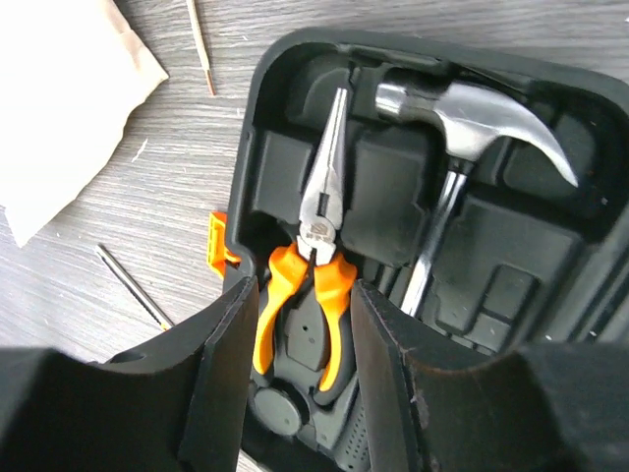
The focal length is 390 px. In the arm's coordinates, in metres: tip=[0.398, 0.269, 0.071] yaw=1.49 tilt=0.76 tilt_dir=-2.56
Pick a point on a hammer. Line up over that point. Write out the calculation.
Hammer: pixel (473, 115)
Going straight down, the gripper lands at: (343, 259)
Gap right in the image: about 0.049 m
Gap up in the image: about 0.063 m
Image right, in the arm's axes = (cos(yaw), sin(yaw)) = (cos(1.49), sin(1.49)) = (0.081, 0.997)
Image up, in the arm's axes = (-sin(yaw), cos(yaw)) = (-0.997, 0.081)
Move = gap right * image right + gap up * image up = 0.049 * (0.081, 0.997) + 0.063 * (-0.997, 0.081) = (-0.059, 0.054) m
Goal = tip + move = (0.398, 0.269) + (-0.059, 0.054) = (0.339, 0.323) m
Length of the move = sqrt((-0.059)^2 + 0.054^2) = 0.080 m
Already lined up (within 0.02 m)? 0.080 >= 0.02, so no
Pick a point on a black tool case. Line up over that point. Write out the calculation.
Black tool case: pixel (532, 267)
Going straight down, the gripper lands at: (343, 259)
Gap right in the image: about 0.075 m
Gap up in the image: about 0.011 m (measured parallel to the ground, though from here the point appears below the landing spot)
Image right, in the arm's axes = (cos(yaw), sin(yaw)) = (cos(1.49), sin(1.49)) = (0.081, 0.997)
Image up, in the arm's axes = (-sin(yaw), cos(yaw)) = (-0.997, 0.081)
Move = gap right * image right + gap up * image up = 0.075 * (0.081, 0.997) + 0.011 * (-0.997, 0.081) = (-0.005, 0.076) m
Goal = tip + move = (0.398, 0.269) + (-0.005, 0.076) = (0.393, 0.345) m
Length of the move = sqrt((-0.005)^2 + 0.076^2) = 0.076 m
Already lined up (within 0.02 m)? 0.076 >= 0.02, so no
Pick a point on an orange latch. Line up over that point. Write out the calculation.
Orange latch: pixel (217, 220)
Going straight down, the gripper lands at: (343, 259)
Gap right in the image: about -0.089 m
Gap up in the image: about 0.005 m
Image right, in the arm's axes = (cos(yaw), sin(yaw)) = (cos(1.49), sin(1.49)) = (0.081, 0.997)
Image up, in the arm's axes = (-sin(yaw), cos(yaw)) = (-0.997, 0.081)
Move = gap right * image right + gap up * image up = -0.089 * (0.081, 0.997) + 0.005 * (-0.997, 0.081) = (-0.012, -0.088) m
Goal = tip + move = (0.398, 0.269) + (-0.012, -0.088) = (0.386, 0.181) m
Length of the move = sqrt((-0.012)^2 + (-0.088)^2) = 0.089 m
Already lined up (within 0.02 m)? 0.089 >= 0.02, so no
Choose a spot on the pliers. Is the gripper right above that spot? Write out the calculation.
Pliers: pixel (321, 201)
Going straight down, the gripper lands at: (343, 259)
Gap right in the image: about -0.007 m
Gap up in the image: about 0.029 m
Image right, in the arm's axes = (cos(yaw), sin(yaw)) = (cos(1.49), sin(1.49)) = (0.081, 0.997)
Image up, in the arm's axes = (-sin(yaw), cos(yaw)) = (-0.997, 0.081)
Move = gap right * image right + gap up * image up = -0.007 * (0.081, 0.997) + 0.029 * (-0.997, 0.081) = (-0.029, -0.005) m
Goal = tip + move = (0.398, 0.269) + (-0.029, -0.005) = (0.369, 0.264) m
Length of the move = sqrt((-0.029)^2 + (-0.005)^2) = 0.029 m
Lined up (within 0.02 m)? 0.029 >= 0.02, so no
